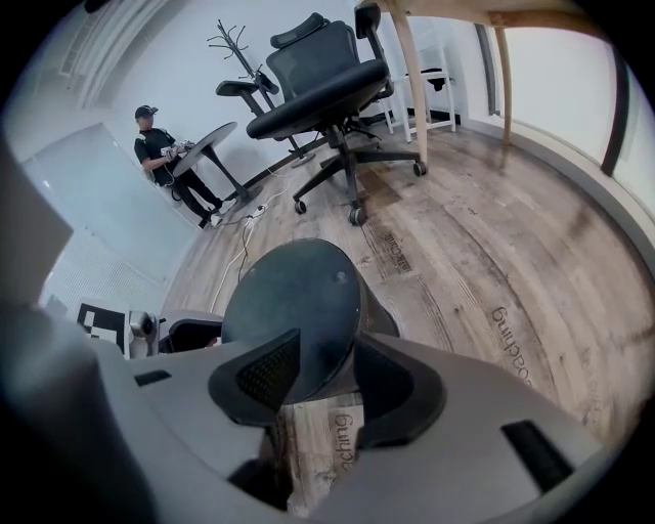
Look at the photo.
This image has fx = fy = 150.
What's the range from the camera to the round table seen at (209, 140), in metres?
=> About 0.925 metres
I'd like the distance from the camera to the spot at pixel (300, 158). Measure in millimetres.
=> About 1531 millimetres
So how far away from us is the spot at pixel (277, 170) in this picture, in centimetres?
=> About 177.1 centimetres
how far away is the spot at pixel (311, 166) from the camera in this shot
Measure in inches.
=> About 50.6 inches
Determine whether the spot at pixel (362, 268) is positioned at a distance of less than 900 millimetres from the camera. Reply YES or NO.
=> YES
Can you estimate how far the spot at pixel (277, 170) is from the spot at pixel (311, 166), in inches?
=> About 29.5 inches
